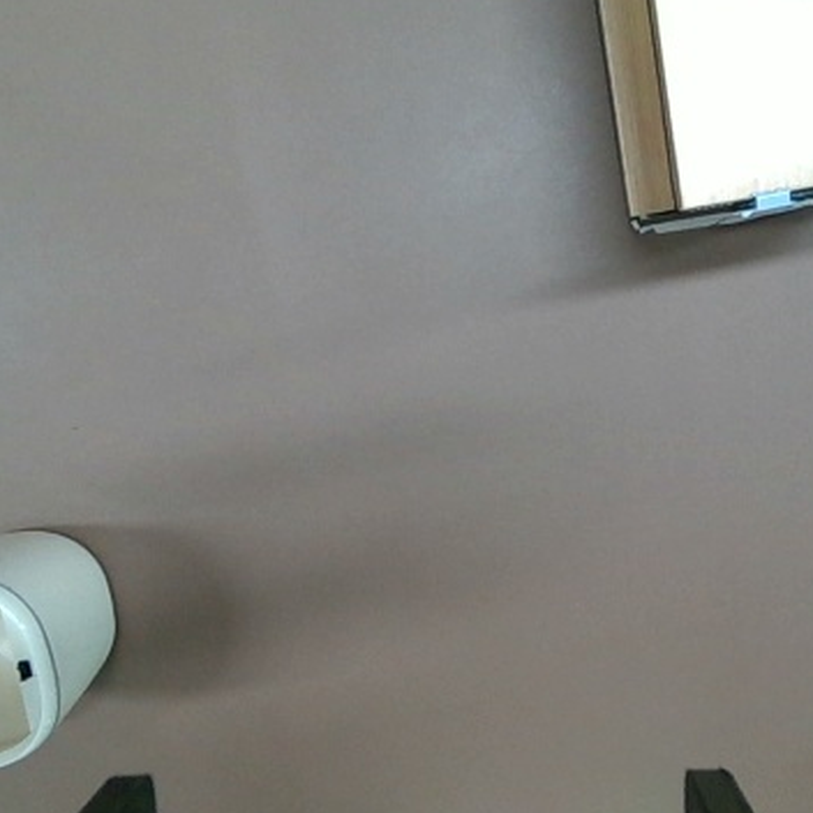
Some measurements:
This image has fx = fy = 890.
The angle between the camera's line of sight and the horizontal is 80°.
